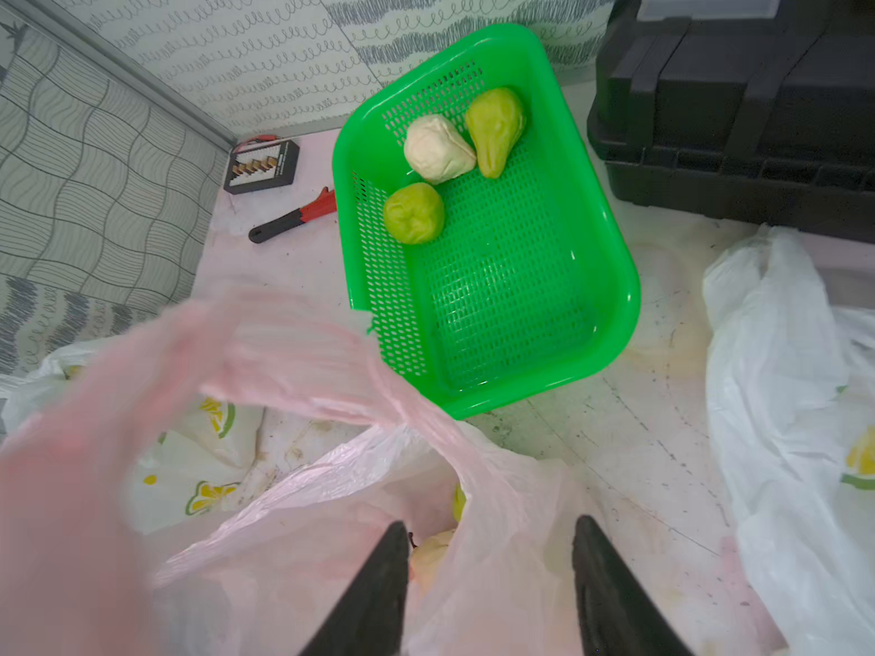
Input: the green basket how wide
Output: Around 26.3 cm
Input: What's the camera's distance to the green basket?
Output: Around 42.9 cm
